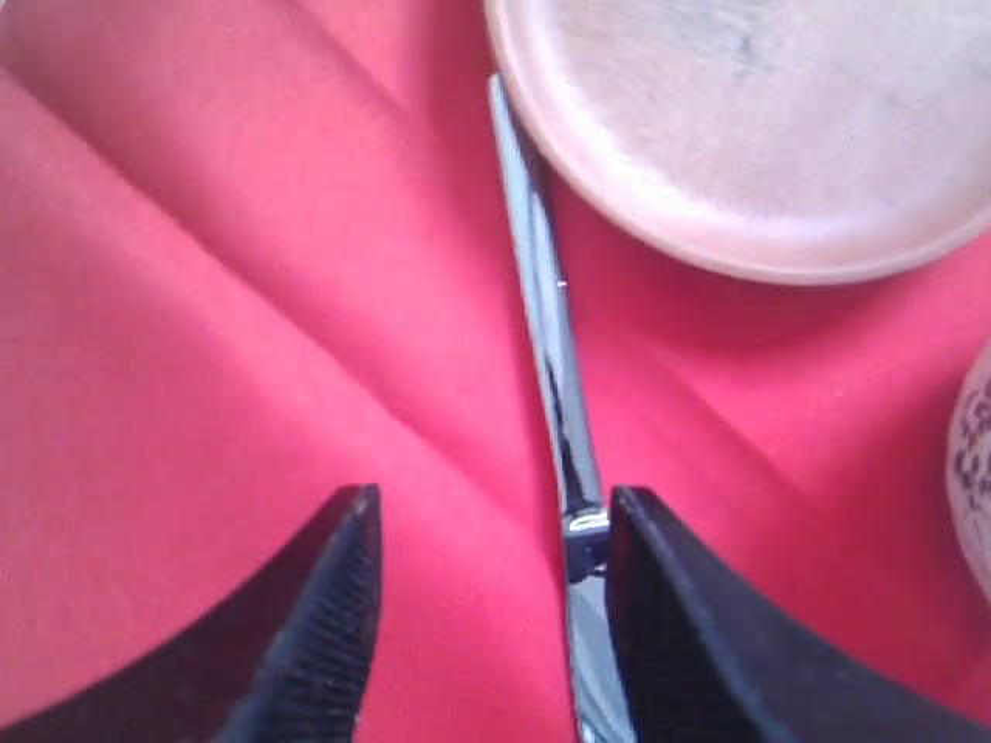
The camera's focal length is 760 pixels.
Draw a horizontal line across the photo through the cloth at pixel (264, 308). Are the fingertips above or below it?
below

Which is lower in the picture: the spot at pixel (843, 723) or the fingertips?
the spot at pixel (843, 723)

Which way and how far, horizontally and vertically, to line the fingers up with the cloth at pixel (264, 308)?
56 millimetres left; 15 millimetres up

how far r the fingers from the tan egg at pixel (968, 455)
approx. 104 millimetres

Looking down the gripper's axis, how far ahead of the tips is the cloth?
approx. 71 millimetres

